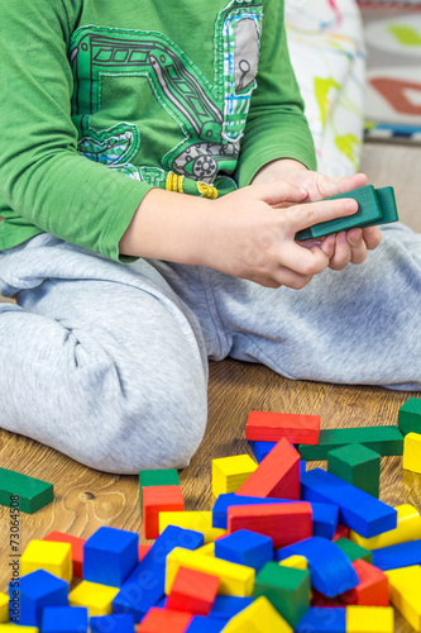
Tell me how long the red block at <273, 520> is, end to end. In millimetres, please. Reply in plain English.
Measured along its longest side, the red block at <273, 520> is about 59 mm.

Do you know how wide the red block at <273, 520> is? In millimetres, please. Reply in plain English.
Measured across, the red block at <273, 520> comes to 29 mm.

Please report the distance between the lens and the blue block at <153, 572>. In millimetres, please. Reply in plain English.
The camera sees the blue block at <153, 572> at a depth of 787 mm.

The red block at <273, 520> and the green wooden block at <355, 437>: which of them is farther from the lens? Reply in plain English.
Of the red block at <273, 520> and the green wooden block at <355, 437>, the more distant from the viewpoint is the green wooden block.

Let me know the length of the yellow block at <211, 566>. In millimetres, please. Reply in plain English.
The true length of the yellow block at <211, 566>, not its pixel size, is 60 mm.

